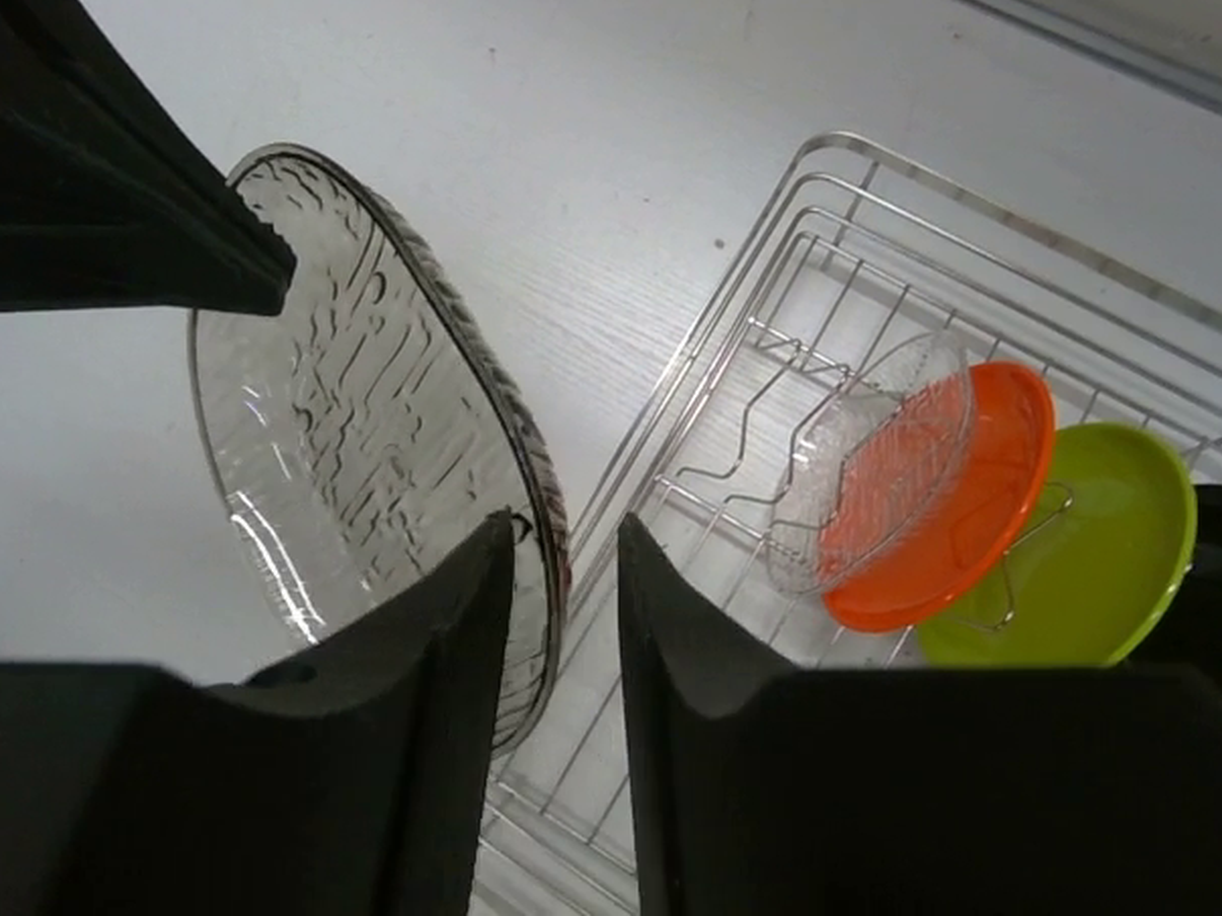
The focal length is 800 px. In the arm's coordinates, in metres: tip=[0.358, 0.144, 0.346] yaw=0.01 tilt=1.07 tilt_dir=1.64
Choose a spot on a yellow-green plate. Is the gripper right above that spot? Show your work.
Yellow-green plate: at (1095, 576)
Spot straight below the gripper: (652, 569)
Gap right in the picture ≈ 0.200 m
Gap up in the picture ≈ -0.006 m
Picture right, in the arm's axes = (cos(yaw), sin(yaw)) = (cos(0.01), sin(0.01)) = (1.000, 0.010)
Picture up, in the arm's axes = (-sin(yaw), cos(yaw)) = (-0.010, 1.000)
Move = gap right × picture right + gap up × picture up = 0.200 × (1.000, 0.010) + (-0.006) × (-0.010, 1.000) = (0.200, -0.004) m
New position = tip + move = (0.358, 0.144) + (0.200, -0.004) = (0.558, 0.140) m
Distance to move = √(0.200² + (-0.004)²) = 0.200 m
Lined up (within 0.02 m)? 0.200 ≥ 0.02, so no
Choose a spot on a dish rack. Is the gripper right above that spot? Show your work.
Dish rack: at (870, 252)
Spot straight below the gripper: (652, 569)
Gap right in the picture ≈ 0.135 m
Gap up in the picture ≈ 0.193 m
Picture right, in the arm's axes = (cos(yaw), sin(yaw)) = (cos(0.01), sin(0.01)) = (1.000, 0.010)
Picture up, in the arm's axes = (-sin(yaw), cos(yaw)) = (-0.010, 1.000)
Move = gap right × picture right + gap up × picture up = 0.135 × (1.000, 0.010) + 0.193 × (-0.010, 1.000) = (0.133, 0.194) m
New position = tip + move = (0.358, 0.144) + (0.133, 0.194) = (0.491, 0.338) m
Distance to move = √(0.133² + 0.194²) = 0.235 m
Lined up (within 0.02 m)? 0.235 ≥ 0.02, so no
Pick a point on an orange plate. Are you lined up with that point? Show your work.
Orange plate: at (977, 515)
Spot straight below the gripper: (652, 569)
Gap right in the picture ≈ 0.146 m
Gap up in the picture ≈ 0.021 m
Picture right, in the arm's axes = (cos(yaw), sin(yaw)) = (cos(0.01), sin(0.01)) = (1.000, 0.010)
Picture up, in the arm's axes = (-sin(yaw), cos(yaw)) = (-0.010, 1.000)
Move = gap right × picture right + gap up × picture up = 0.146 × (1.000, 0.010) + 0.021 × (-0.010, 1.000) = (0.146, 0.022) m
New position = tip + move = (0.358, 0.144) + (0.146, 0.022) = (0.504, 0.166) m
Distance to move = √(0.146² + 0.022²) = 0.148 m
Lined up (within 0.02 m)? 0.148 ≥ 0.02, so no
